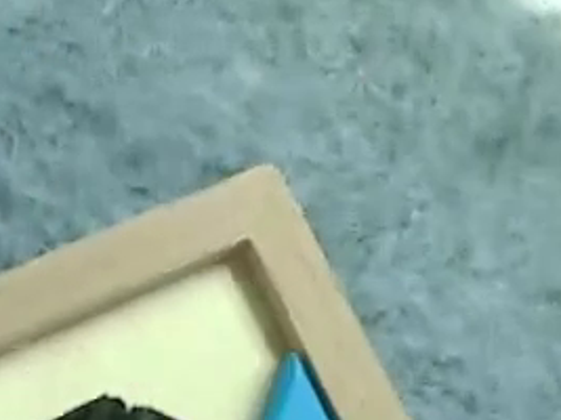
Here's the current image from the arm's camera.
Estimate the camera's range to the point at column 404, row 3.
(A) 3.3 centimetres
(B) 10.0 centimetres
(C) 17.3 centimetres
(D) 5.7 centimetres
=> (C) 17.3 centimetres
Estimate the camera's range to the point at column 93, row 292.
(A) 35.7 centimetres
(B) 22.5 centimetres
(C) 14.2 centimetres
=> (C) 14.2 centimetres
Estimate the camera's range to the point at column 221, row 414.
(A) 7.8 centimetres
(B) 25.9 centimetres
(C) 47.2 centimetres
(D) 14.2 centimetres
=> (D) 14.2 centimetres
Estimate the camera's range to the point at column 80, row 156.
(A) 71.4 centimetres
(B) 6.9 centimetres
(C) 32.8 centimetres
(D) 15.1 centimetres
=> (D) 15.1 centimetres
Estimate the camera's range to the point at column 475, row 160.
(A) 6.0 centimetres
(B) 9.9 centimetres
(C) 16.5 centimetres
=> (C) 16.5 centimetres
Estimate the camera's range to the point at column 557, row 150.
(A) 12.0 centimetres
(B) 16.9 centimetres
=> (B) 16.9 centimetres
